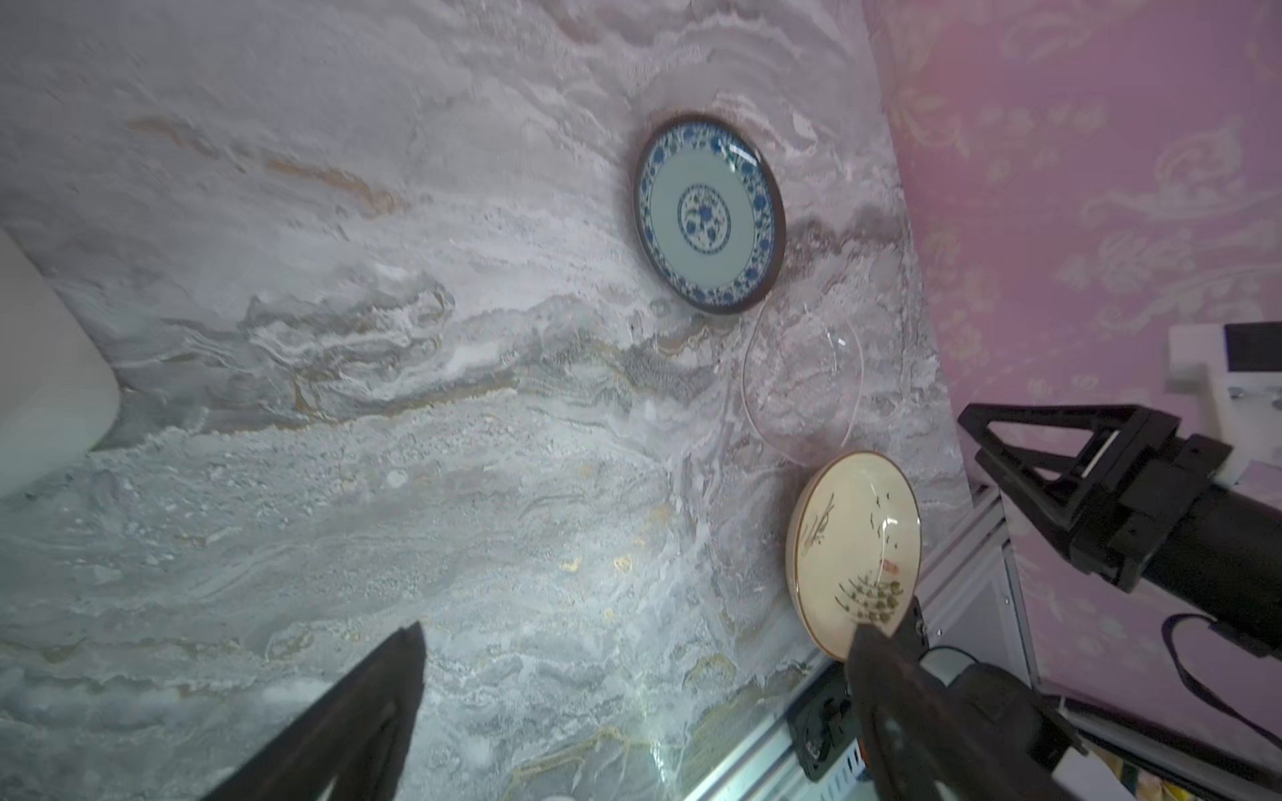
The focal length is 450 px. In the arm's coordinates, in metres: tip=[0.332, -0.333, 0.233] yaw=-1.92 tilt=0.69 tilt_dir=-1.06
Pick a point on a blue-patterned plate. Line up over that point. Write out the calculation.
Blue-patterned plate: pixel (708, 215)
Where the gripper would land: (468, 492)
Gap right in the image ≈ 0.187 m
Gap up in the image ≈ 0.201 m
Image right, in the arm's axes = (cos(yaw), sin(yaw)) = (cos(-1.92), sin(-1.92)) = (-0.342, -0.940)
Image up, in the arm's axes = (-sin(yaw), cos(yaw)) = (0.940, -0.342)
Move = gap right × image right + gap up × image up = 0.187 × (-0.342, -0.940) + 0.201 × (0.940, -0.342) = (0.125, -0.245) m
Goal = tip + move = (0.332, -0.333) + (0.125, -0.245) = (0.457, -0.578) m
Distance to move = √(0.125² + (-0.245)²) = 0.275 m
Already lined up (within 0.02 m)? 0.275 ≥ 0.02, so no
